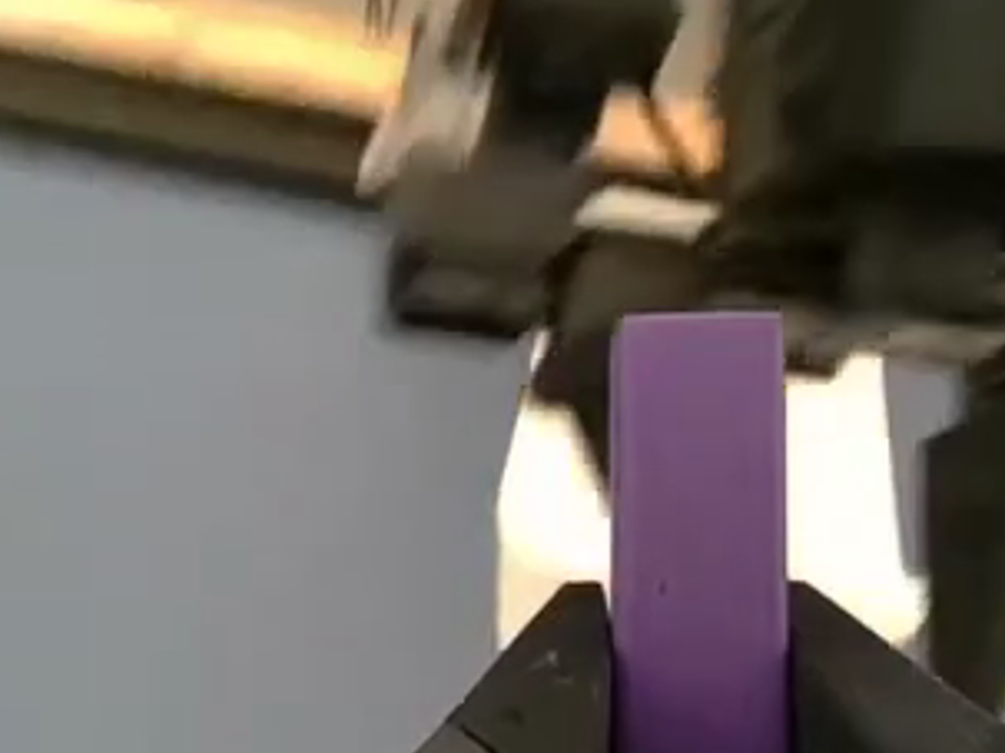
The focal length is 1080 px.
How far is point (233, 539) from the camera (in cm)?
38.2
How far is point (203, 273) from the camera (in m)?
0.468
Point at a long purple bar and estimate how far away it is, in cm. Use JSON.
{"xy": [698, 363], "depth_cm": 8.9}
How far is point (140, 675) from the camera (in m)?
0.342
